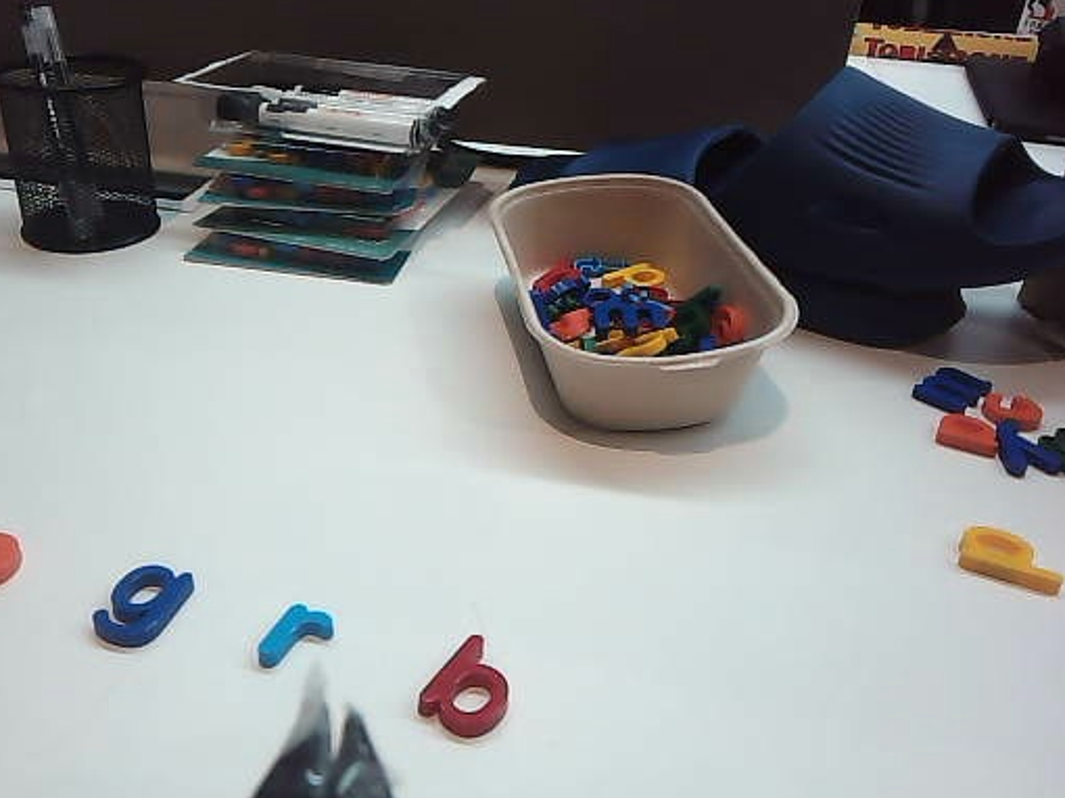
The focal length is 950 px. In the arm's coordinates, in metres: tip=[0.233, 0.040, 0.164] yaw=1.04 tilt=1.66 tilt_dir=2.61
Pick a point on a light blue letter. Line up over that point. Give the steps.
Light blue letter: at (295, 634)
Spot straight below the gripper: below the image
Error right in the image ≈ -0.032 m
Error up in the image ≈ 0.165 m
Image right, in the arm's axes = (cos(yaw), sin(yaw)) = (cos(1.04), sin(1.04)) = (0.506, 0.862)
Image up, in the arm's axes = (-sin(yaw), cos(yaw)) = (-0.862, 0.506)
Move = error right × image right + error up × image up = -0.032 × (0.506, 0.862) + 0.165 × (-0.862, 0.506) = (-0.158, 0.056) m
New position = tip + move = (0.233, 0.040) + (-0.158, 0.056) = (0.075, 0.096) m
Length of the move = √((-0.158)² + 0.056²) = 0.168 m
Lined up already (within 0.02 m)? 0.168 ≥ 0.02, so no
